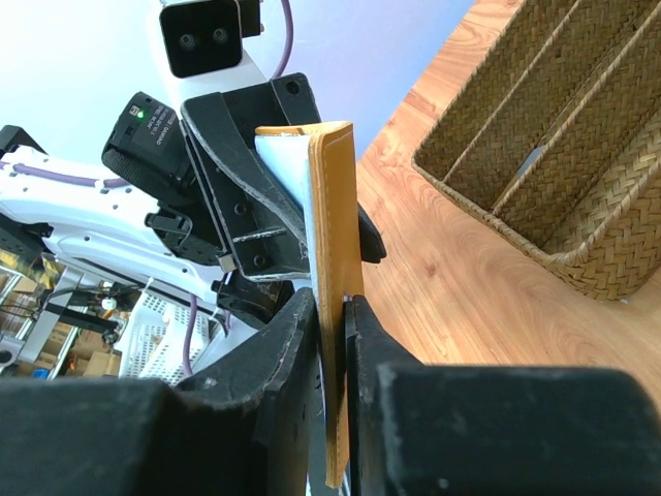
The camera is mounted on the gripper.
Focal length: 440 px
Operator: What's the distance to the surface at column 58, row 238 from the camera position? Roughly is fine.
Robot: It's roughly 49 centimetres from the lens.
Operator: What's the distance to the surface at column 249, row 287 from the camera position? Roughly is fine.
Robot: It's roughly 52 centimetres from the lens.
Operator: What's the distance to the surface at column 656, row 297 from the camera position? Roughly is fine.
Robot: It's roughly 26 centimetres from the lens.
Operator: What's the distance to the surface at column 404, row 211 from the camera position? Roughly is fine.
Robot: It's roughly 56 centimetres from the lens.
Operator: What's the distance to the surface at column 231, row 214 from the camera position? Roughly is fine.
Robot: It's roughly 24 centimetres from the lens.
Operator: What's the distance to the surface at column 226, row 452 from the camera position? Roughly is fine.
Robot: It's roughly 5 centimetres from the lens.
